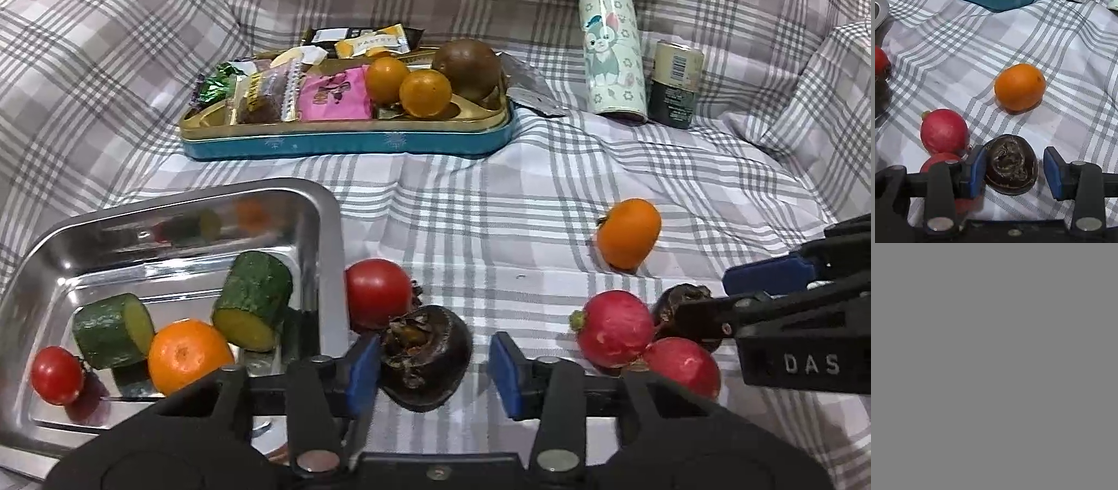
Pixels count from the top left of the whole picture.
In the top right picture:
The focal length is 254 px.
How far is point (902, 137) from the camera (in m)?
0.192
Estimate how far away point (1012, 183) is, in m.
0.138
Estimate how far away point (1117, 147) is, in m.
0.197
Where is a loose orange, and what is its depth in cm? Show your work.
Location: (1019, 88)
Edge pixels: (996, 99), (1044, 77)
Size in the image = sqrt((1044 - 996)**2 + (99 - 77)**2) = 53 px
True size ~ 4.3 cm
Depth = focal length * true size / size in the image = 254 * 4.3 / 53 = 20.6 cm
